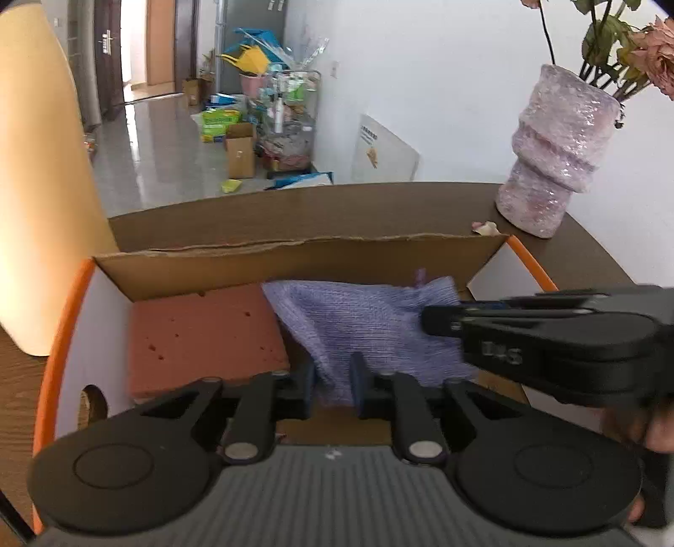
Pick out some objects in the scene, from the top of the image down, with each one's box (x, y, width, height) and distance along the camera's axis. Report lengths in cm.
- yellow plastic dustpan: [220, 45, 50, 29], 182.9 cm
- pink textured vase: [496, 65, 124, 173], 28.8 cm
- pink bucket: [241, 74, 21, 25], 196.9 cm
- small brown box: [198, 74, 15, 25], 280.5 cm
- small brown box: [182, 79, 18, 27], 284.1 cm
- small brown box: [225, 122, 30, 57], 165.9 cm

